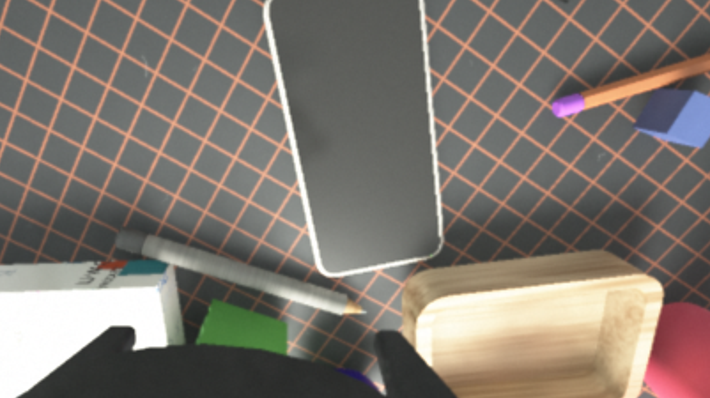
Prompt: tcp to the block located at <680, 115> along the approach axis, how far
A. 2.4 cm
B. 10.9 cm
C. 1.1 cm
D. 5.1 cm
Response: B

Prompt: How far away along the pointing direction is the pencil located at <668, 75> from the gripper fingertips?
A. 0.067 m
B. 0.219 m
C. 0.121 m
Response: C

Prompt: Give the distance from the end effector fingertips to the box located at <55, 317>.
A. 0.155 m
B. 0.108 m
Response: A

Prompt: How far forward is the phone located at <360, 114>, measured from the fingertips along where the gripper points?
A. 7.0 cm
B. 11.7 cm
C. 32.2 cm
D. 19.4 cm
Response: B

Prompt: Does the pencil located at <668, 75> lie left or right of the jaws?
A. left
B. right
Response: B

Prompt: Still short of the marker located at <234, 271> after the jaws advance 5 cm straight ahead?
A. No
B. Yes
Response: B

